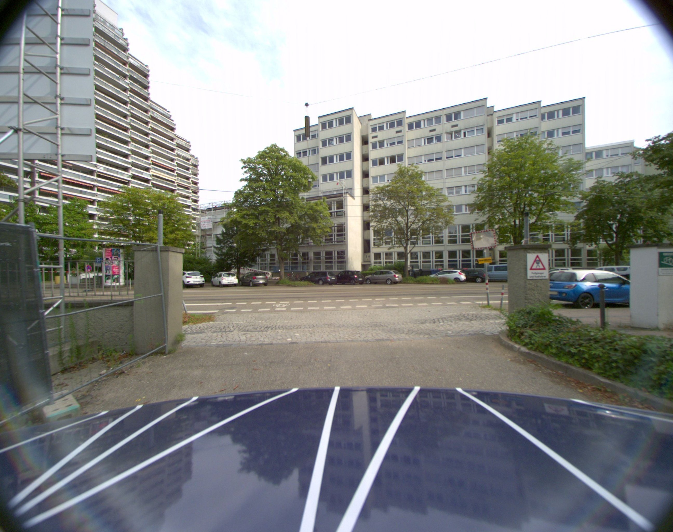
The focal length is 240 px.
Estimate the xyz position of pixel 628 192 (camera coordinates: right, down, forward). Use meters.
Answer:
(32.86, -8.59, 26.69)

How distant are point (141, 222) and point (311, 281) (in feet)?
52.1

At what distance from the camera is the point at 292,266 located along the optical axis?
33289mm

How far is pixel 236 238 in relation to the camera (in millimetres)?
24081

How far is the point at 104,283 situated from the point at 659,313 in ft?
36.6

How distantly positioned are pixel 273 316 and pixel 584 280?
39.5 feet

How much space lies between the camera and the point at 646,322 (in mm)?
5209

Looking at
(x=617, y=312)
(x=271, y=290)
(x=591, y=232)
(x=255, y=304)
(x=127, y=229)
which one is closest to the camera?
(x=617, y=312)

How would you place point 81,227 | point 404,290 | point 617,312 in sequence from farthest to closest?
point 81,227 → point 404,290 → point 617,312

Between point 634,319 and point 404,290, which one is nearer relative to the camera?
point 634,319

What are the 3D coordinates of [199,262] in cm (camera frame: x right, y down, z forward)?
(-1830, -82, 3125)

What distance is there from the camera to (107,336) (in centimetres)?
416

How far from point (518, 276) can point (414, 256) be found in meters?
38.4

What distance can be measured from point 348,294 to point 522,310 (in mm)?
11116

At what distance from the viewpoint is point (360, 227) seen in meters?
37.5

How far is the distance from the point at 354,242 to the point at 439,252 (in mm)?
14448

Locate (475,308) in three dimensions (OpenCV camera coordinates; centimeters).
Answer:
(569, 164, 974)

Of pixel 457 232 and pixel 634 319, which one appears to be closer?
pixel 634 319

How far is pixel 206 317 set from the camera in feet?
31.8

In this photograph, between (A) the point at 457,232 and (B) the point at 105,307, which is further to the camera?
(A) the point at 457,232

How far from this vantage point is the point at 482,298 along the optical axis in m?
12.8

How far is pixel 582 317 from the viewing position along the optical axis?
741cm

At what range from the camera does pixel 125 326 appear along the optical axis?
417 cm
